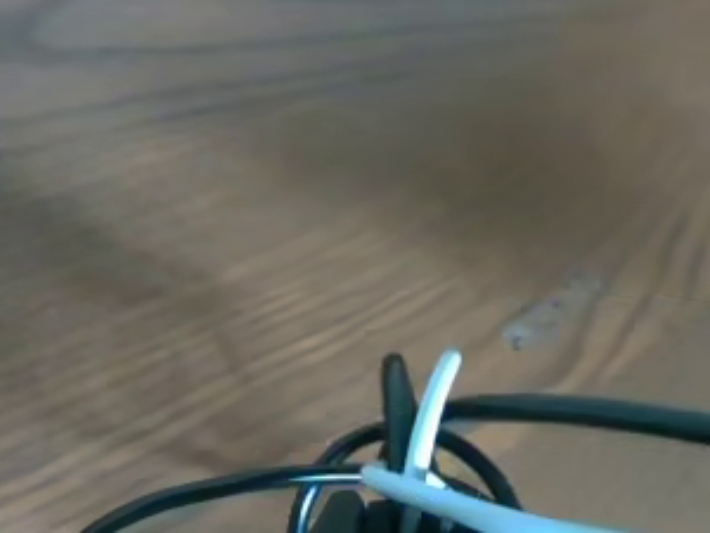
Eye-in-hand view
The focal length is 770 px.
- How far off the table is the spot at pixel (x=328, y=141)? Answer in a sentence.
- The spot at pixel (x=328, y=141) is 0.0 centimeters above the table.
